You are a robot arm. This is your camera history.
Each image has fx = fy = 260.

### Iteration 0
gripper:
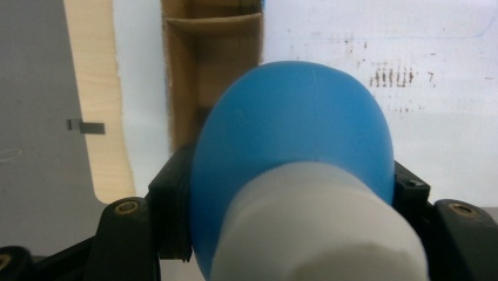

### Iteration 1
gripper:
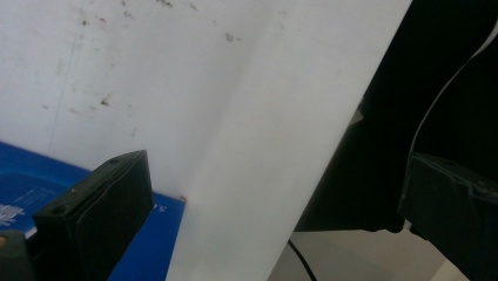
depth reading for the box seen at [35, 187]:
22 centimeters
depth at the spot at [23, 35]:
24 centimeters
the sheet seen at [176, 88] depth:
26 centimeters
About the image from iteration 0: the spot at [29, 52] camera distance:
105 centimeters
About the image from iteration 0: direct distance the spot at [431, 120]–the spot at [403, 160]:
8 centimeters
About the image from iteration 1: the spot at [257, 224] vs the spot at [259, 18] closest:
The spot at [259, 18]
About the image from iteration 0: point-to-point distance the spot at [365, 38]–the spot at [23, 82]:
133 centimeters
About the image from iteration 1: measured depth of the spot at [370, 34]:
27 centimeters
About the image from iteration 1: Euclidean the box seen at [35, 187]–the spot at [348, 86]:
32 centimeters
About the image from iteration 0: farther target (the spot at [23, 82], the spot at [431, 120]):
The spot at [23, 82]
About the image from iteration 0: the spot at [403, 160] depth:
45 centimeters
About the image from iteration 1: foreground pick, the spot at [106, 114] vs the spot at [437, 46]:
The spot at [106, 114]
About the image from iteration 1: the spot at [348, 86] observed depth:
28 centimeters
